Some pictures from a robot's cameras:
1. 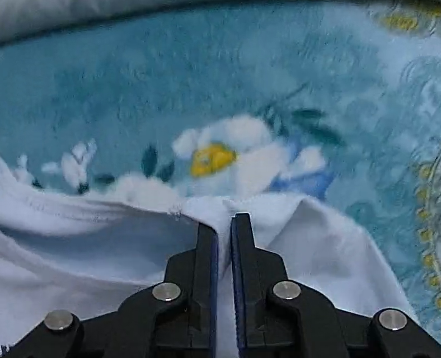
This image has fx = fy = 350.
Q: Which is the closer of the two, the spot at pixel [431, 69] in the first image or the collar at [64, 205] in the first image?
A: The collar at [64, 205] in the first image.
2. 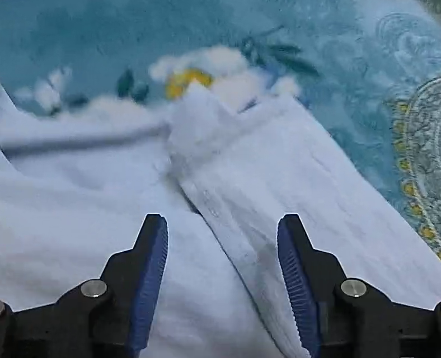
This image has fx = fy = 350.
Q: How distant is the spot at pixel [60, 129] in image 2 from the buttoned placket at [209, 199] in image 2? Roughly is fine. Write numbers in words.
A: Eleven centimetres.
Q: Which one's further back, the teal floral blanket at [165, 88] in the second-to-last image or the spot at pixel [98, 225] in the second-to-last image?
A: The teal floral blanket at [165, 88] in the second-to-last image.
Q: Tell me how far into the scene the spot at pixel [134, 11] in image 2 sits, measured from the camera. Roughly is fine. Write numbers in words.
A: Twenty-five centimetres.
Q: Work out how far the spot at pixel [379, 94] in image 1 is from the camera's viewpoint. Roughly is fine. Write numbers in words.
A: Twenty-two centimetres.
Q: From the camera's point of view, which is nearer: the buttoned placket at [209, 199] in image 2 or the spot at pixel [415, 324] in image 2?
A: The spot at pixel [415, 324] in image 2.
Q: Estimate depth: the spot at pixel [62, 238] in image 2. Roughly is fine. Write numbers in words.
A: Fifteen centimetres.
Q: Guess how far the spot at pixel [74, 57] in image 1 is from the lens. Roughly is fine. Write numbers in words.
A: Twenty-nine centimetres.
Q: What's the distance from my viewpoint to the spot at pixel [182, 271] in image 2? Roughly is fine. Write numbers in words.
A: Fourteen centimetres.
